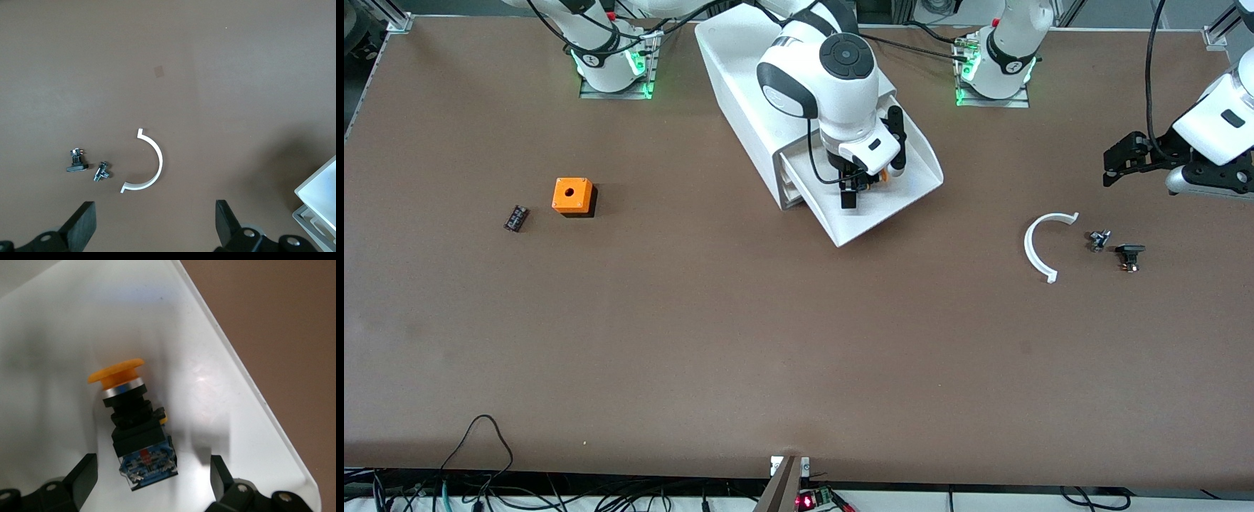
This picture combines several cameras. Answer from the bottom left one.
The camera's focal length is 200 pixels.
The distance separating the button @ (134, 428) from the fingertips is 5 cm.
